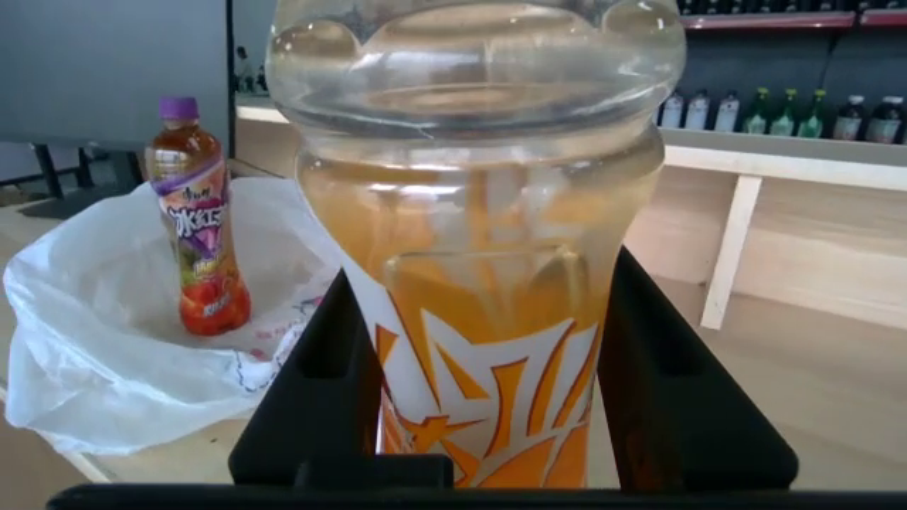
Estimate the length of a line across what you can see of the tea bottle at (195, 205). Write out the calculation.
Physical span ≈ 21.5 cm
Edges: (170, 98), (225, 332)
Span in pixels = √((225 - 170)² + (332 - 98)²) = 240 px
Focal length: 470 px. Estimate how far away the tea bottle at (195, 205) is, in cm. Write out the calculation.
Distance = focal length × physical span / span in pixels = 470 × 21.5 / 240 = 42.1 cm
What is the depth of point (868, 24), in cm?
132.1
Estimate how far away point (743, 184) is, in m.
0.399
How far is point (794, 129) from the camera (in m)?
1.495
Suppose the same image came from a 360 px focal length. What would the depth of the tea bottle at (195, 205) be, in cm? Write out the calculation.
Distance = focal length × physical span / span in pixels = 360 × 21.5 / 240 = 32.2 cm
